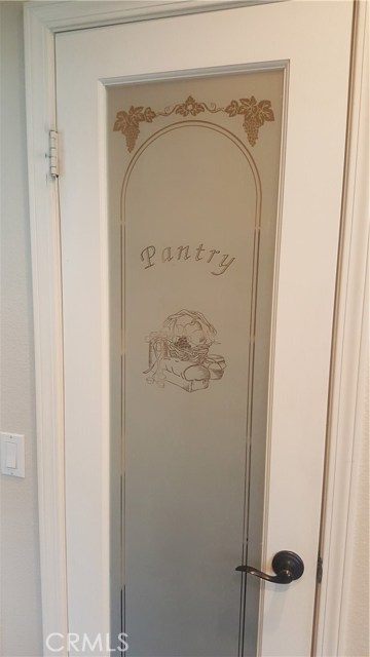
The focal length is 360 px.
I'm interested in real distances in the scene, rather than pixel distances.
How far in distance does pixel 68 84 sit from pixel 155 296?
53 centimetres

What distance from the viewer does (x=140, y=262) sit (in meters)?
0.87

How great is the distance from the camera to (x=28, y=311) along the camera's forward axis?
3.08 ft

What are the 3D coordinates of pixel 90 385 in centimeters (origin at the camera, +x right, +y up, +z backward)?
(-24, -14, -91)

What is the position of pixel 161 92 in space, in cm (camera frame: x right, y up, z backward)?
(-5, 53, -81)

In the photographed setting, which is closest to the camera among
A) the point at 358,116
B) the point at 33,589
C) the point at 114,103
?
the point at 358,116

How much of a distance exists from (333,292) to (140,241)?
0.45 metres

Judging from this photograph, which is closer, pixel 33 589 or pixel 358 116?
pixel 358 116

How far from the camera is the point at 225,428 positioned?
846mm

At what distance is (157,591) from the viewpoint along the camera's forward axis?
925 millimetres

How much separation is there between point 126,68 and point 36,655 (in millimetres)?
1530

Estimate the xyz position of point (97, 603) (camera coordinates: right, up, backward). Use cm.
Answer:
(-23, -72, -94)

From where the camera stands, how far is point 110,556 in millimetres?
944

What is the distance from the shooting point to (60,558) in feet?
3.09

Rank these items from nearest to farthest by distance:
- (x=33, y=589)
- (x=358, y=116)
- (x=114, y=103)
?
(x=358, y=116) → (x=114, y=103) → (x=33, y=589)

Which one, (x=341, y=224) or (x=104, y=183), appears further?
(x=104, y=183)

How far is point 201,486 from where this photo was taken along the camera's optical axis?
0.87m

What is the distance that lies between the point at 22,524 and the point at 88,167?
3.13 ft

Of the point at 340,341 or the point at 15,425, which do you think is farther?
the point at 15,425

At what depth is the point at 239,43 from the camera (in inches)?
28.9

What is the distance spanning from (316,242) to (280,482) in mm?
525

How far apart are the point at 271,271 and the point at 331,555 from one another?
0.63 m

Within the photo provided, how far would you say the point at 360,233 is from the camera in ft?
2.34
